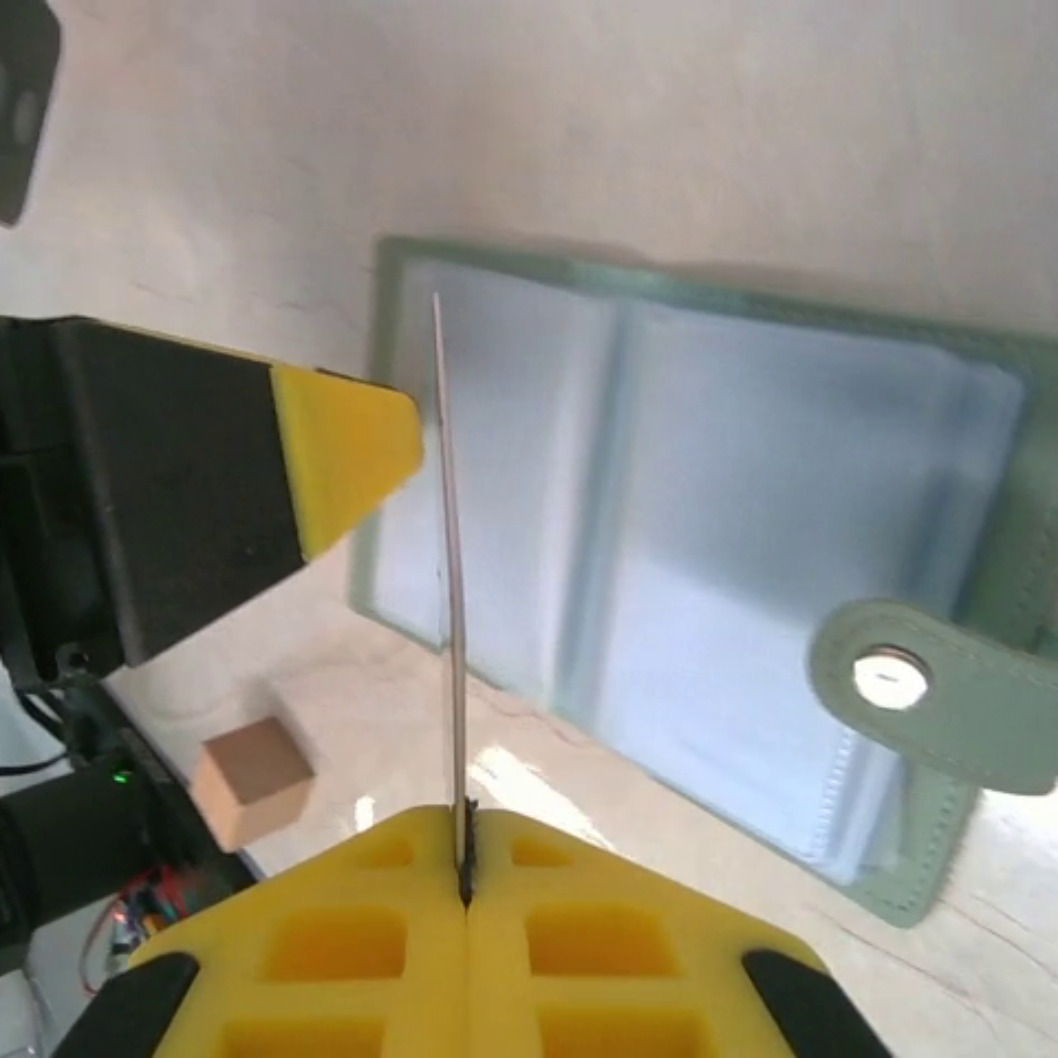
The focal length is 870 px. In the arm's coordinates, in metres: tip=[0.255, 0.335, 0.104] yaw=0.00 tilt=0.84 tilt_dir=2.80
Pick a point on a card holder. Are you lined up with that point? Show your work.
Card holder: pixel (935, 552)
Going straight down, the gripper lands at: (830, 653)
Error right in the image ~ 0.016 m
Error up in the image ~ 0.022 m
Image right, in the arm's axes = (cos(yaw), sin(yaw)) = (cos(0.00), sin(0.00)) = (1.000, 0.000)
Image up, in the arm's axes = (-sin(yaw), cos(yaw)) = (0.000, 1.000)
Move = error right * image right + error up * image up = 0.016 * (1.000, 0.000) + 0.022 * (0.000, 1.000) = (0.016, 0.022) m
Target = tip + move = (0.255, 0.335) + (0.016, 0.022) = (0.271, 0.357) m
Distance to move = sqrt(0.016**2 + 0.022**2) = 0.027 m
Lined up (within 0.02 m)? 0.027 >= 0.02, so no
